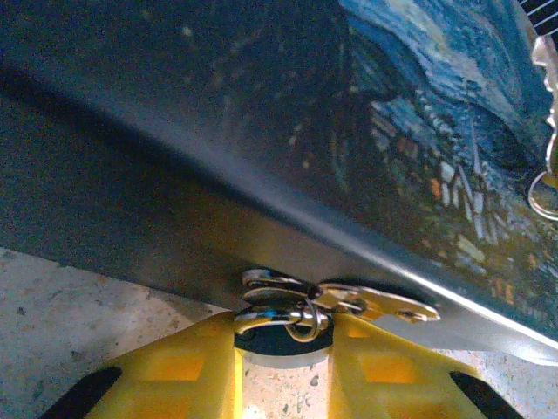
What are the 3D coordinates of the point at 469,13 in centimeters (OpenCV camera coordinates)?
(4.4, -4.5, 7.8)

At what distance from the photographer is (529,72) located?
0.096 metres

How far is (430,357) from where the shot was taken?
0.067 m

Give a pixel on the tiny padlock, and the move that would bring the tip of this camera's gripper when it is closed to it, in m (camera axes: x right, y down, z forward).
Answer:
[277,340], offset (-0.002, -0.003, -0.011)

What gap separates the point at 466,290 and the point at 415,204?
0.015 m

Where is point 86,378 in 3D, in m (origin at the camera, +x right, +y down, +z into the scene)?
(-0.034, 0.030, 0.060)

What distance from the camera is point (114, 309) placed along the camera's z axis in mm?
85

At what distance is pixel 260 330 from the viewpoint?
3.27 inches

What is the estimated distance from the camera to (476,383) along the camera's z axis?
5.8 centimetres

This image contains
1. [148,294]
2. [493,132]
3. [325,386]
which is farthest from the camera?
[325,386]

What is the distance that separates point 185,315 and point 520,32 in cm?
12.9

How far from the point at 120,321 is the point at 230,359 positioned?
0.107 ft

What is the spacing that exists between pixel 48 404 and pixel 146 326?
0.081 ft

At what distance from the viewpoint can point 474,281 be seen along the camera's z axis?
1.99 inches

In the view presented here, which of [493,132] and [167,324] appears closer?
[493,132]

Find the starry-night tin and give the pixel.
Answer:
[350, 131]

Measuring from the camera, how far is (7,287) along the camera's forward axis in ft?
0.240

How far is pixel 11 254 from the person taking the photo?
75 mm

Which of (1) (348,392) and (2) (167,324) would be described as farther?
(2) (167,324)
